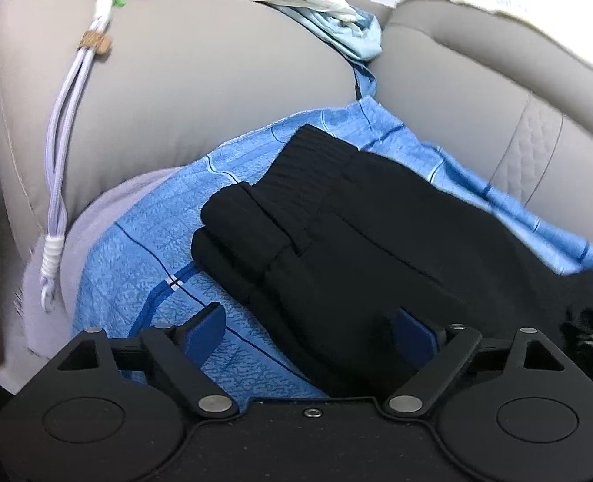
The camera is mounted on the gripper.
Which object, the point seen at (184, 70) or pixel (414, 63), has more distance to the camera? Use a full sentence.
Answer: Of the point seen at (184, 70) and pixel (414, 63), the more remote from the camera is pixel (414, 63).
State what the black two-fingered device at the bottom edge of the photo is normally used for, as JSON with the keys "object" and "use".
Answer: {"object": "gripper", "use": "grasping and holding items"}
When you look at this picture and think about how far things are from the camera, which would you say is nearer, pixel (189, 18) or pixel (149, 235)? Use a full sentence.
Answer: Of pixel (189, 18) and pixel (149, 235), the shallower in depth is pixel (149, 235).
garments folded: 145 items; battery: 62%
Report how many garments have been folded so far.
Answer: 145 items
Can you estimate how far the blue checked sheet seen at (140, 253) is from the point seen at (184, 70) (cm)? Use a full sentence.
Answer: The 3D distance between the point seen at (184, 70) and the blue checked sheet seen at (140, 253) comes to 19.1cm.
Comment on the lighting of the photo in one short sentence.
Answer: The scene is brightly lit, though the black fabric shows little detail.
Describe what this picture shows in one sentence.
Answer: A black garment with a ribbed band lies on a blue patterned cloth over a grey padded seat, with a black gripper in the foreground and a pale looped cord hanging at the left.
